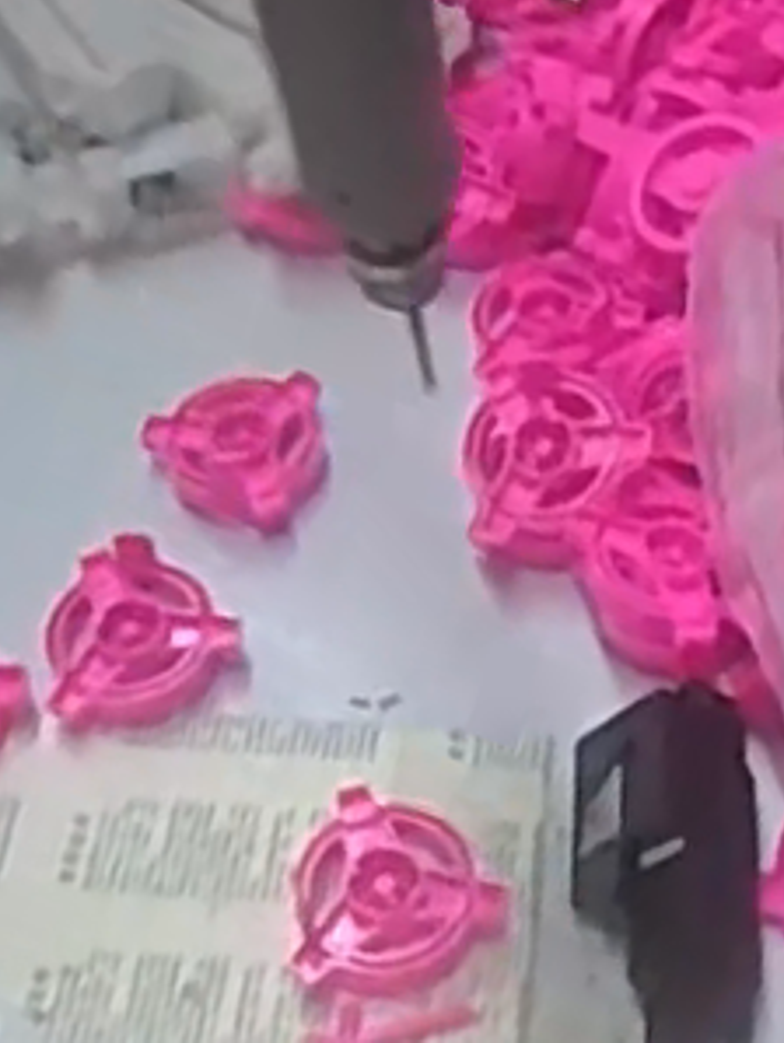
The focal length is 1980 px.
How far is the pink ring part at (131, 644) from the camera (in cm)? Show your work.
Edge pixels: (43, 637), (242, 637)
Real size: about 5.7 cm
Size in pixels = 242 - 43 = 199 px
Distance from the camera = focal length * real size / size in pixels = 1980 * 5.7 / 199 = 56.7 cm
